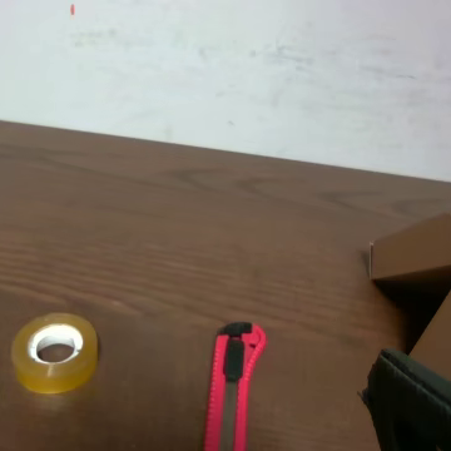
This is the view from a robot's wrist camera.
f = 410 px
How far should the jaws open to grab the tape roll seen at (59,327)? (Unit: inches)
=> The tape roll seen at (59,327): about 2.2 inches.
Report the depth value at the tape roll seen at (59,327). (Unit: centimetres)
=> 28.9 centimetres from the camera.
